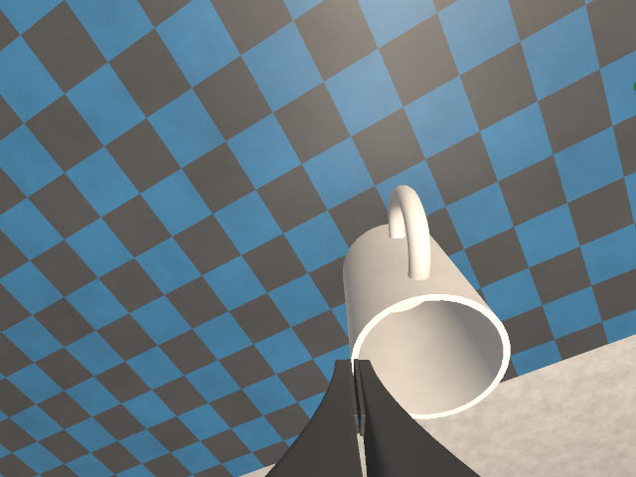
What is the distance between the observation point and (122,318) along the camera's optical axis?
0.26 meters

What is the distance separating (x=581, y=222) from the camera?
8.70 inches

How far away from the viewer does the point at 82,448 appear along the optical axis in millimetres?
316

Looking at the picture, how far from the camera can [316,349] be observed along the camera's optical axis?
26.6 cm

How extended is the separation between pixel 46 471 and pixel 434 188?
452 millimetres

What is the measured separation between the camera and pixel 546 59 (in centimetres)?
18.7

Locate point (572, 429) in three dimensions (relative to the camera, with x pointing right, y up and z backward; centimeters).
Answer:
(108.6, -81.5, -140.7)

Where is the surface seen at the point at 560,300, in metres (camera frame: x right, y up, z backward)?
(0.179, -0.046, -0.243)

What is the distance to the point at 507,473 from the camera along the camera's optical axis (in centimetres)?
151.8

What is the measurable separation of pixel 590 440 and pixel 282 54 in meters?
1.98

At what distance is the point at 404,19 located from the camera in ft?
0.59

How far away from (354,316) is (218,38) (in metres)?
0.17

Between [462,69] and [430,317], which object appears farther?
[430,317]

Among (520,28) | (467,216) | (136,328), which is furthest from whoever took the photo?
(136,328)

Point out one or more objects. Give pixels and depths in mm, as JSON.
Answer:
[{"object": "mug", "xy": [425, 336], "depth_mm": 213}]

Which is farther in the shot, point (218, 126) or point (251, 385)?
point (251, 385)

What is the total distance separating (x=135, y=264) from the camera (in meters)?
0.24

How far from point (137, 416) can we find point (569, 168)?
1.288 ft
